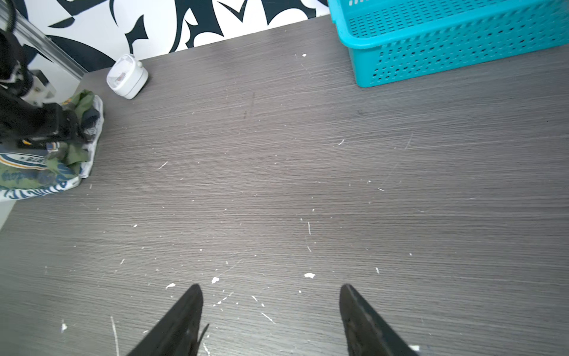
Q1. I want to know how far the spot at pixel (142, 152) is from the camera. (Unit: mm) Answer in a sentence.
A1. It's about 436 millimetres away.

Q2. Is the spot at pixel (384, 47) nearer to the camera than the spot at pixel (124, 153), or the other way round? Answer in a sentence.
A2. The spot at pixel (384, 47) sits closer.

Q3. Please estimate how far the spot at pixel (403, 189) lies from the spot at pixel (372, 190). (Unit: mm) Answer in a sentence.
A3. It comes to 37 millimetres.

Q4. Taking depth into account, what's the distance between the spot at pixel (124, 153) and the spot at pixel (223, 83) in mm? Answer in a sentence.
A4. It's about 269 millimetres.

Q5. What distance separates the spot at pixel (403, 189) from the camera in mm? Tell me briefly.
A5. Looks like 259 millimetres.

